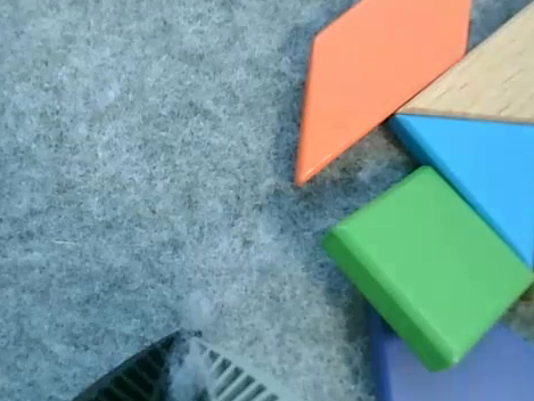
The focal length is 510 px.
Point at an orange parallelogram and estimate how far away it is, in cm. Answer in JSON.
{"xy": [384, 51], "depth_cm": 12.1}
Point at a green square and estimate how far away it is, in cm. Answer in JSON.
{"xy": [429, 263], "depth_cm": 11.1}
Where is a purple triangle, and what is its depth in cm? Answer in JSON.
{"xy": [504, 377], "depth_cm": 11.5}
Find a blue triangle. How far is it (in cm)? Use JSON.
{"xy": [490, 160], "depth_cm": 12.0}
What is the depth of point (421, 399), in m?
0.12
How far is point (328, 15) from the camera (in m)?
0.13
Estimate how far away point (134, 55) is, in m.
0.13
